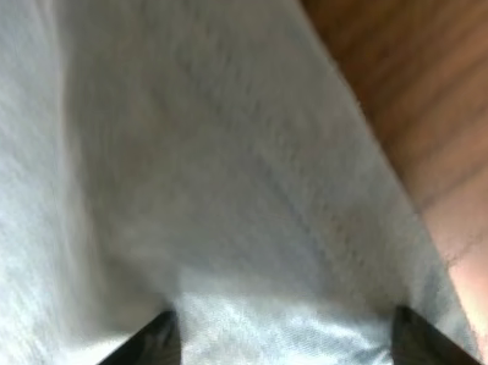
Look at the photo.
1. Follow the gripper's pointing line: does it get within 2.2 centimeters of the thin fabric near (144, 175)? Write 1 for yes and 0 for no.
0
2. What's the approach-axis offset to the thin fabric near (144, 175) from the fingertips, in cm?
about 0.9 centimeters
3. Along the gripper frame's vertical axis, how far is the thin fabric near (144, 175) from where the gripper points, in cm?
up 4.0 centimeters
